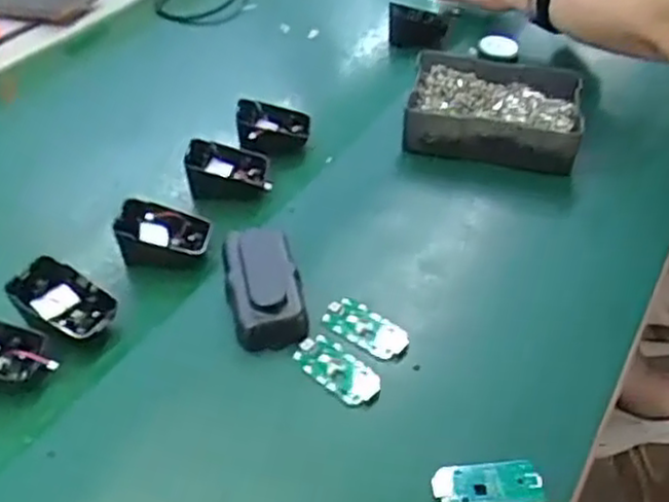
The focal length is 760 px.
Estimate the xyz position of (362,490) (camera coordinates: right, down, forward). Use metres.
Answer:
(0.018, 0.151, 0.479)

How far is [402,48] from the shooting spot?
887mm

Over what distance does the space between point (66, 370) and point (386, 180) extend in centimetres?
31.2

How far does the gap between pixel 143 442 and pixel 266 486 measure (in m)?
0.079

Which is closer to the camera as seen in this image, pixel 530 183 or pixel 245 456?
pixel 245 456

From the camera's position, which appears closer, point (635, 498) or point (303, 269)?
point (303, 269)

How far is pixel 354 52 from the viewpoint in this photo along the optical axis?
923 millimetres

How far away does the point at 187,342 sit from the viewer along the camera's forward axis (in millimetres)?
522

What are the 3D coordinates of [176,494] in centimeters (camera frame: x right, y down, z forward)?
(-9.4, 14.4, 45.5)

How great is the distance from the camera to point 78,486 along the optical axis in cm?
45.2

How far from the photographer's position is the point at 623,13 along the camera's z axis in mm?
790

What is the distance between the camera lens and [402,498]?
48.6 centimetres

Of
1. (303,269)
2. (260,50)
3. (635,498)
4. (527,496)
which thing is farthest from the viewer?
(635,498)

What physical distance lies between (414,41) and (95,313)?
51.4cm

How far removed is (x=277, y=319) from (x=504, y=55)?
1.433ft

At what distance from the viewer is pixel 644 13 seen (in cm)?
80.1

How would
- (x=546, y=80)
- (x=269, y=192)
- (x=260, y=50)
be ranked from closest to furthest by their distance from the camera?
(x=269, y=192), (x=546, y=80), (x=260, y=50)

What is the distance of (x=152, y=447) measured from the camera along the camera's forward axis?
463mm

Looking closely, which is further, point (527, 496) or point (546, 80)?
point (546, 80)

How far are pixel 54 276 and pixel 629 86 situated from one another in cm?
60.9

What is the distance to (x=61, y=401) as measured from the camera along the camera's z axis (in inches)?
19.22

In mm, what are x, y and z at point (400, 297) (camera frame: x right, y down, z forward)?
(53, 38, 606)

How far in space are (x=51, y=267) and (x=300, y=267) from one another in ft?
0.577
